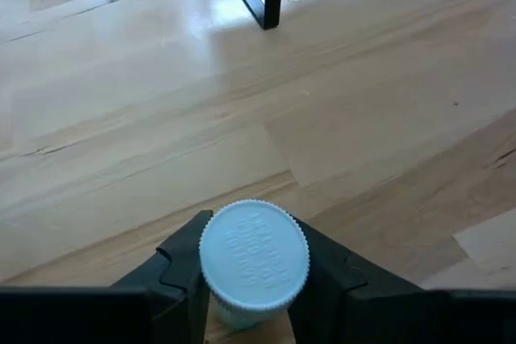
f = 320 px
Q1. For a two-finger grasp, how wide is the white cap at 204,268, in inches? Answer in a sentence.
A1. The physical width of the white cap at 204,268 comes out to 1.0 inches.

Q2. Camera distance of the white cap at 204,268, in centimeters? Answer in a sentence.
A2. The white cap at 204,268 has a depth from the camera of 7.0 centimeters.

